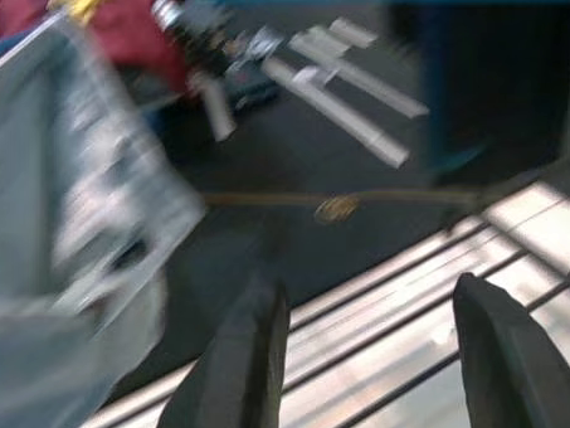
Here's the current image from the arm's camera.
camera distance the point at 329,335 minus the point at 116,330:
61.4 centimetres
depth reading for the point at 44,88:
37.4 centimetres
straight-line distance the point at 116,330 to the point at 91,337:
3.2 centimetres
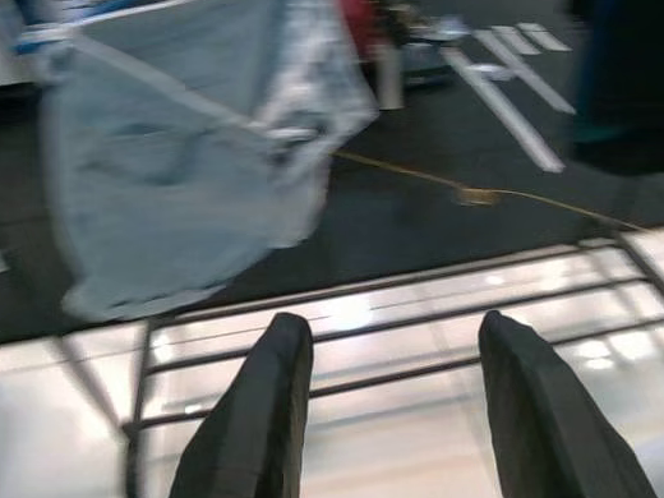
camera distance the point at 630,353 minus the point at 413,487:
15.9 centimetres
depth reading for the point at 101,41:
36.9 centimetres
straight-line distance the point at 413,487 to the point at 185,359:
49.0 centimetres
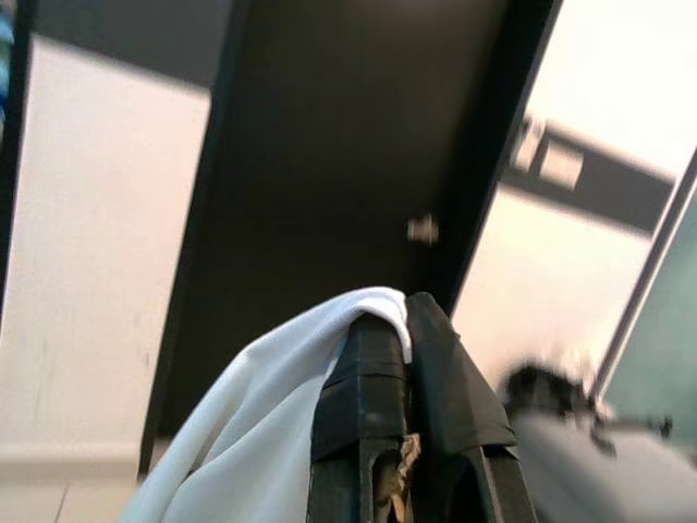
camera distance the point at 232,403 minus the point at 399,372:
3.7 centimetres
depth reading for the point at 22,95:
81.5 centimetres
straight-line distance the point at 510,135 to the point at 399,372:
123.3 centimetres
